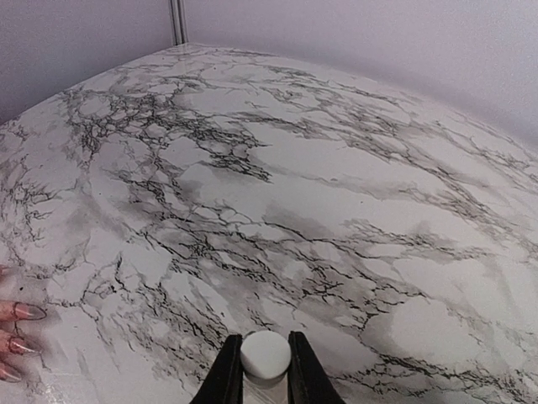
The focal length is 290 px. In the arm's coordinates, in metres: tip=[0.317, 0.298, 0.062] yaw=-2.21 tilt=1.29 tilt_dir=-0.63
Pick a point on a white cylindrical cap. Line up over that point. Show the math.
White cylindrical cap: pixel (266, 351)
Spot straight below the gripper: (265, 345)
Error right in the picture ≈ 0.001 m
Error up in the picture ≈ -0.006 m
Picture right, in the arm's axes = (cos(yaw), sin(yaw)) = (cos(-2.21), sin(-2.21)) = (-0.597, -0.803)
Picture up, in the arm's axes = (-sin(yaw), cos(yaw)) = (0.803, -0.597)
Move = error right × picture right + error up × picture up = 0.001 × (-0.597, -0.803) + (-0.006) × (0.803, -0.597) = (-0.005, 0.003) m
Target = tip + move = (0.317, 0.298) + (-0.005, 0.003) = (0.312, 0.301) m
Distance to move = √((-0.005)² + 0.003²) = 0.006 m
Already lined up (within 0.02 m)? 0.006 < 0.02, so yes
